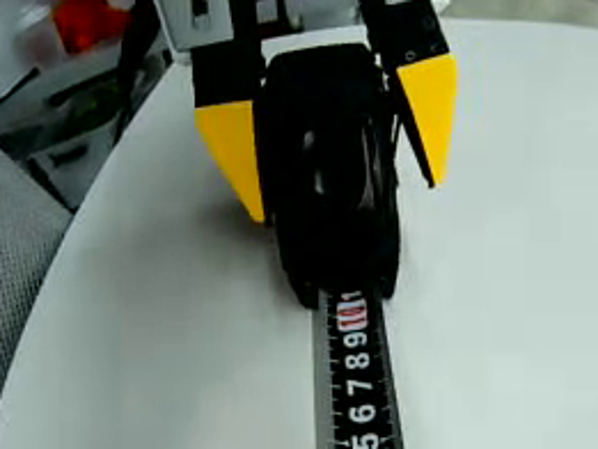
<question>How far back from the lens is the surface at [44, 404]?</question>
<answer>About 7.3 inches.</answer>
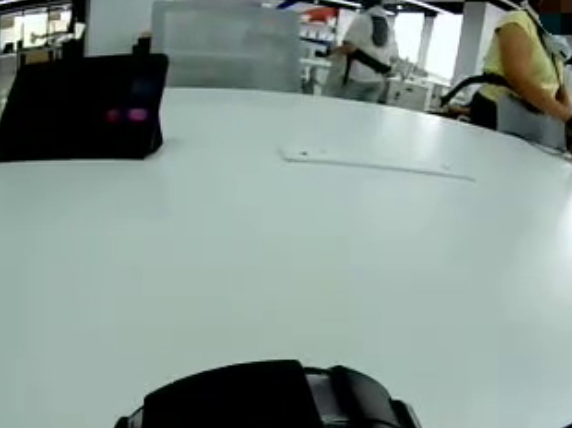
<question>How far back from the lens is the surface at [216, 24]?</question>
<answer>About 44.4 inches.</answer>
